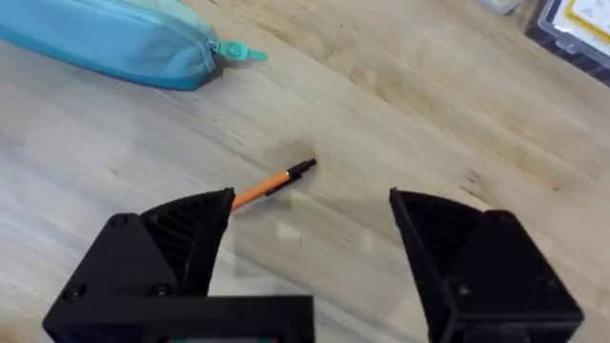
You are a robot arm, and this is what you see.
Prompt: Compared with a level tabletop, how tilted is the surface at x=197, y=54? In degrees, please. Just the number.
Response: 65

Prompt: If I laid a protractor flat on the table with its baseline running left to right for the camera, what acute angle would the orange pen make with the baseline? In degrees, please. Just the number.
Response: 28

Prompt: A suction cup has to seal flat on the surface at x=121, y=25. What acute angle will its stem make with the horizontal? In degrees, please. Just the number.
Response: 29

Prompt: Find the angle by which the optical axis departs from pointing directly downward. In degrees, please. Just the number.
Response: 7

